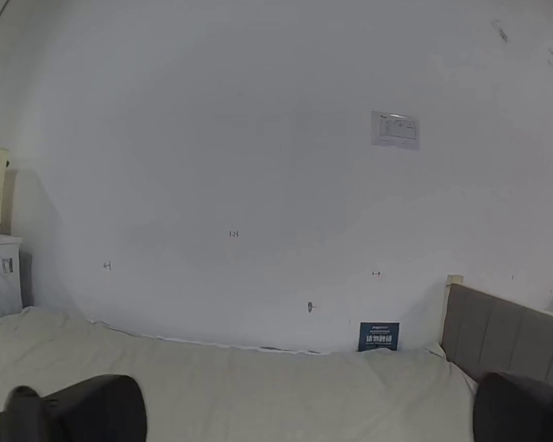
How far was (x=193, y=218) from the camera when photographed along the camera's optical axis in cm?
121.3

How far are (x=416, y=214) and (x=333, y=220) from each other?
36.4 cm

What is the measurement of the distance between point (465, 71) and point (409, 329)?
132.1 cm

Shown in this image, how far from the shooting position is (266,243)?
46.70 inches

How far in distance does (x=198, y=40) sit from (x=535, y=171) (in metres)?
1.865

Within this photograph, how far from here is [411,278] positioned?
112.9 centimetres

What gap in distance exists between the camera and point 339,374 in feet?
2.828

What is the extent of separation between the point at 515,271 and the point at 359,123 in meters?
1.058

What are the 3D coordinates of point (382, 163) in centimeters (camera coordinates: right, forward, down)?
(44.5, 116.3, -24.9)

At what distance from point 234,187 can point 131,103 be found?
70.8cm

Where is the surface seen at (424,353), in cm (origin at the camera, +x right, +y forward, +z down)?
(58.9, 98.6, 53.8)

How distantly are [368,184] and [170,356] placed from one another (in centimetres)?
102.8

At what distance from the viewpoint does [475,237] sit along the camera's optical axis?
111.0 centimetres

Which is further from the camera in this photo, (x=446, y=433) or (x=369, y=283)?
(x=369, y=283)

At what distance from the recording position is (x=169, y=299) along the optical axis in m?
1.208

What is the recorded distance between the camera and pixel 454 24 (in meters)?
1.159

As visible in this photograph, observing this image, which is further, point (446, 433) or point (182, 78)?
point (182, 78)

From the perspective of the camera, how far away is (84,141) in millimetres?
1287

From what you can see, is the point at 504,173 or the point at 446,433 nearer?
the point at 446,433

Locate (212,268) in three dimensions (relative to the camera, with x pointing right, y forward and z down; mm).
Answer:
(-271, 1198, 196)

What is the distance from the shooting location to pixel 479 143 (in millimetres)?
1127
